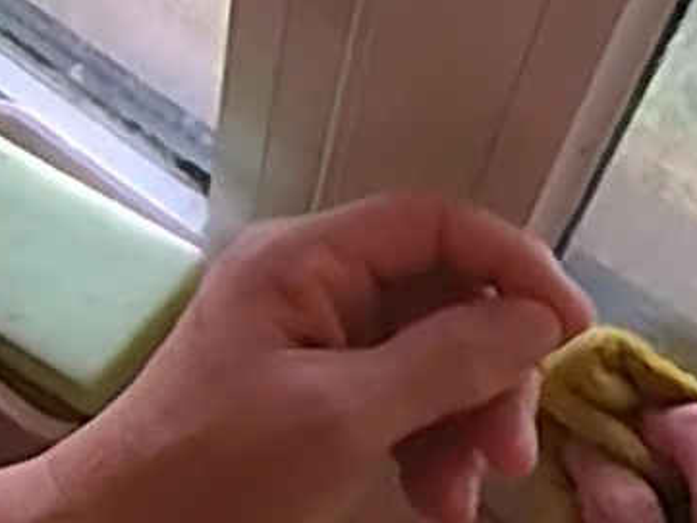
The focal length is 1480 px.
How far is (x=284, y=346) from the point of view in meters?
0.344

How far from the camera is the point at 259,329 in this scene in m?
0.347

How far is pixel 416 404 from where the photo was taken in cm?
34.5

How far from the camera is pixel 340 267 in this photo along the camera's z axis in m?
0.351

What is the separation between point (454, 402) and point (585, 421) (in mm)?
117

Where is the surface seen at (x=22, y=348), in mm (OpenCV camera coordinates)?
(-110, 29, 494)

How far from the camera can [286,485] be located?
344 mm

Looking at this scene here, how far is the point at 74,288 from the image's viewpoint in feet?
1.669

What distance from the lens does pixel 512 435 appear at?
359 mm

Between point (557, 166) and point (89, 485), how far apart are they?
0.148 m

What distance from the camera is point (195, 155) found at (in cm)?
56.6

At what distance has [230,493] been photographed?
34.2 centimetres

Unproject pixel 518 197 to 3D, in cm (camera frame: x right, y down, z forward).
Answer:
(4.5, -1.7, 40.2)

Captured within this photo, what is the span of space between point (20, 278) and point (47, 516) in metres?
0.170

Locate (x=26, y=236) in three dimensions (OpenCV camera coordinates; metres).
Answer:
(-0.113, -0.009, 0.513)
